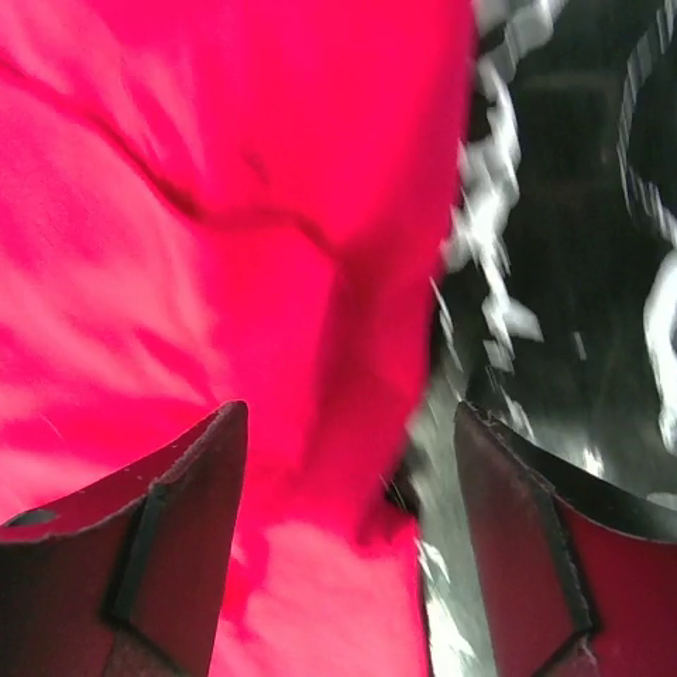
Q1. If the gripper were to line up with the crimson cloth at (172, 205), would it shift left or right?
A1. Left.

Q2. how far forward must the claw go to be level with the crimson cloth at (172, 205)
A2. ~4.7 cm.

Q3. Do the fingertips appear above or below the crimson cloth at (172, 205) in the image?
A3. Below.

